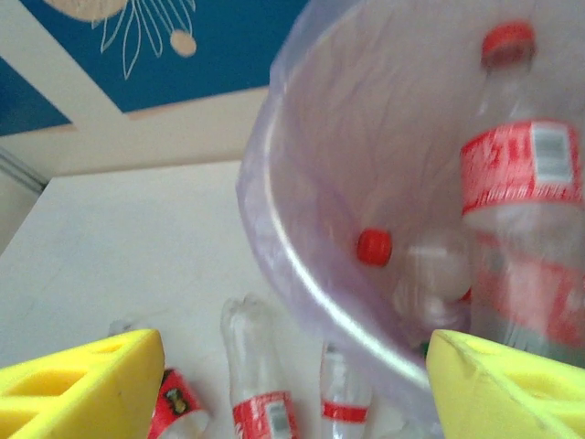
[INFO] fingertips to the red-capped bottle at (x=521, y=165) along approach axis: 4.6 in.
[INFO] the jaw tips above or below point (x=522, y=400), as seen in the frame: Above.
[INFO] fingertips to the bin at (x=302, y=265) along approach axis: 1.6 in.
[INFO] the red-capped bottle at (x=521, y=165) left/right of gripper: Right.
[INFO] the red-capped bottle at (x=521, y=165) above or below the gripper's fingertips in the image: Above.
